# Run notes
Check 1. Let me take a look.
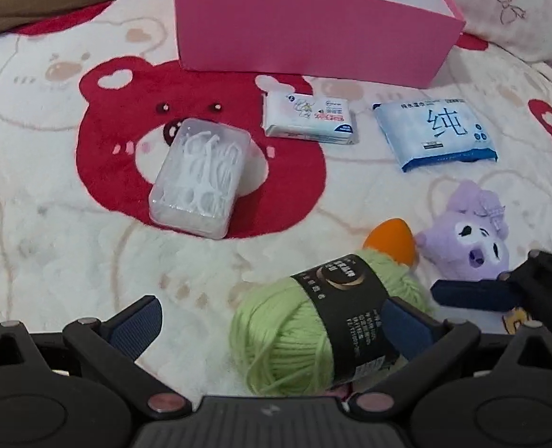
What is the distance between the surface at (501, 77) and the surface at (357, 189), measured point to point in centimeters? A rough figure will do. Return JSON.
{"answer_cm": 34}
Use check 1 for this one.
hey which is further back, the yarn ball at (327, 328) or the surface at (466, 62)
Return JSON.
{"answer": "surface at (466, 62)"}
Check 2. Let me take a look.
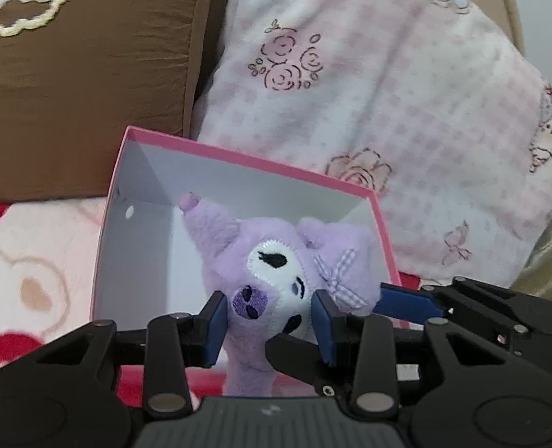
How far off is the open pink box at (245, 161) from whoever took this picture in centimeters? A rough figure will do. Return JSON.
{"answer_cm": 35}
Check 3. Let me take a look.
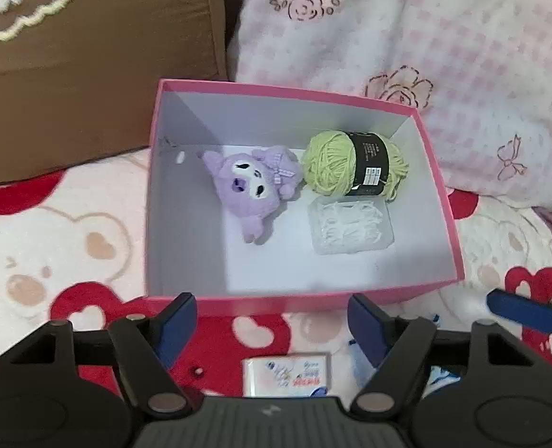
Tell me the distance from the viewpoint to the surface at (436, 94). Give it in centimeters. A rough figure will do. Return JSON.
{"answer_cm": 39}
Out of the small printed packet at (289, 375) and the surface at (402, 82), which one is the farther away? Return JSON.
{"answer": "surface at (402, 82)"}
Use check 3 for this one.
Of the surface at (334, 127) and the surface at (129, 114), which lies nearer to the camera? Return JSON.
{"answer": "surface at (129, 114)"}
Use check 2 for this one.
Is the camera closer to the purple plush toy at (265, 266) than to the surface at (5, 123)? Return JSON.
{"answer": true}
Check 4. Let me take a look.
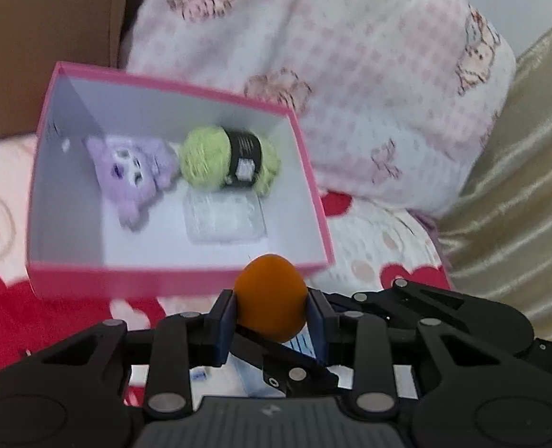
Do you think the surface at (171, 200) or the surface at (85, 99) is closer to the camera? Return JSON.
{"answer": "surface at (85, 99)"}
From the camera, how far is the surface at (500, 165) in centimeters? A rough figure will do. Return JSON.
{"answer_cm": 81}
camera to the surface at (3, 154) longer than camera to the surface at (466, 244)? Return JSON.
{"answer": false}
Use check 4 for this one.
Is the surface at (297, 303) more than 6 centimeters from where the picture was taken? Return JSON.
{"answer": true}
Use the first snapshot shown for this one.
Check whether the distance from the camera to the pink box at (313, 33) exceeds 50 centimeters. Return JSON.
{"answer": false}
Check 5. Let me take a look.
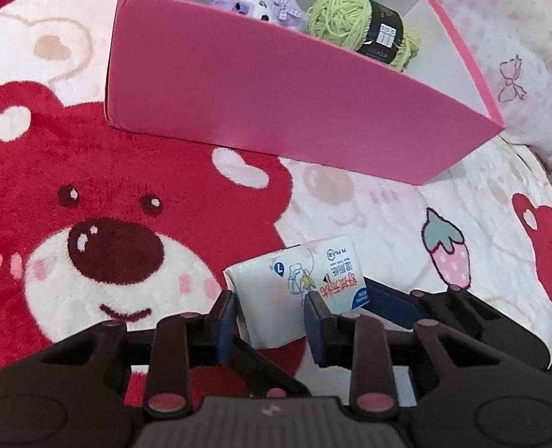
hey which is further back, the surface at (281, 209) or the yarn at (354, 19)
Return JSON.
{"answer": "yarn at (354, 19)"}
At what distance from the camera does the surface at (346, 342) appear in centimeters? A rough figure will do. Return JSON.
{"answer_cm": 11}
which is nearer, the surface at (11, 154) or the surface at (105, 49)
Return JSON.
{"answer": "surface at (11, 154)"}
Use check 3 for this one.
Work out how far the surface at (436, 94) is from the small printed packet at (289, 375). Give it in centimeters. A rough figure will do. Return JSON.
{"answer_cm": 37}
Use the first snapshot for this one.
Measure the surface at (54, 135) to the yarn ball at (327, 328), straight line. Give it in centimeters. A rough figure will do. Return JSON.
{"answer_cm": 30}
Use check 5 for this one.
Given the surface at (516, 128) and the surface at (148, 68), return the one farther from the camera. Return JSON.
{"answer": "surface at (516, 128)"}
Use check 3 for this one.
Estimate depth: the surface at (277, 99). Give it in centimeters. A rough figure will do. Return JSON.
{"answer_cm": 35}
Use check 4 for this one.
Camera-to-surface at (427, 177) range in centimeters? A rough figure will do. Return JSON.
{"answer_cm": 58}
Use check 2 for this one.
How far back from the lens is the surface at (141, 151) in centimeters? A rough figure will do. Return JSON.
{"answer_cm": 31}
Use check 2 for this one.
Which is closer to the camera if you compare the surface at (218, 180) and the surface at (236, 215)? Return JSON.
{"answer": "surface at (218, 180)"}
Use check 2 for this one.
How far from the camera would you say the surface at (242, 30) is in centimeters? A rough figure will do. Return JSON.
{"answer_cm": 33}
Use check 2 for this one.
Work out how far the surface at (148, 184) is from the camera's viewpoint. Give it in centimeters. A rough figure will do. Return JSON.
{"answer_cm": 36}
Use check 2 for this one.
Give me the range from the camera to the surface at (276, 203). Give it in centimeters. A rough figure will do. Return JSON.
{"answer_cm": 41}
